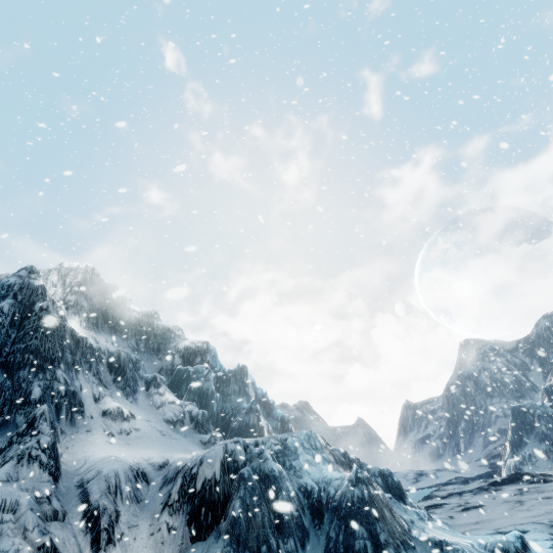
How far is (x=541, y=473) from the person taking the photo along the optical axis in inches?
1004

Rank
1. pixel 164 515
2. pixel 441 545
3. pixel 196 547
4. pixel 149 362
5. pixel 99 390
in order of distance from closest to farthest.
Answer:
pixel 441 545
pixel 196 547
pixel 164 515
pixel 99 390
pixel 149 362

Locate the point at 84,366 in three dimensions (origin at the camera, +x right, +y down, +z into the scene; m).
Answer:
(-13.71, 6.56, 24.20)

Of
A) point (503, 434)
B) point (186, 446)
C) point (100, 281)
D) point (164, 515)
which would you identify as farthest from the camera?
point (503, 434)

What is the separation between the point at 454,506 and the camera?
65.3 ft

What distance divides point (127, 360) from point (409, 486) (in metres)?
49.3

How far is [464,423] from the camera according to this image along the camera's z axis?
7487cm

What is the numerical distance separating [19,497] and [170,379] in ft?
76.2

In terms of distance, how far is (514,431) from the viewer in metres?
36.7

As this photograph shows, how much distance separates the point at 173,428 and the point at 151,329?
17.8 m

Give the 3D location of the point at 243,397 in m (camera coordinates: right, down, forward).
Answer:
(-3.02, 11.60, 31.03)

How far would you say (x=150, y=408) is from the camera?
990 inches

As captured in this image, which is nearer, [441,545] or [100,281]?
[441,545]

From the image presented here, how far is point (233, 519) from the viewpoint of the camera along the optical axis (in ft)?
33.8

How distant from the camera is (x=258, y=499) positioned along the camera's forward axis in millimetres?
10809

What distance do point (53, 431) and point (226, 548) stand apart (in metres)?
9.30

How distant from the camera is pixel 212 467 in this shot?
472 inches

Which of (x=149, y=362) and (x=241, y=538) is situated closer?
(x=241, y=538)

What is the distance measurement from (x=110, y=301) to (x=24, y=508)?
32.6 m

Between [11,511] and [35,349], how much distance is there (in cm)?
1329

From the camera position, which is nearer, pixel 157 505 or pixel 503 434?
pixel 157 505

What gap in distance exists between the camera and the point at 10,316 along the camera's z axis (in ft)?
68.8

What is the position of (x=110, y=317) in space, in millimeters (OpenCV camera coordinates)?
(-18124, 4662, 37185)
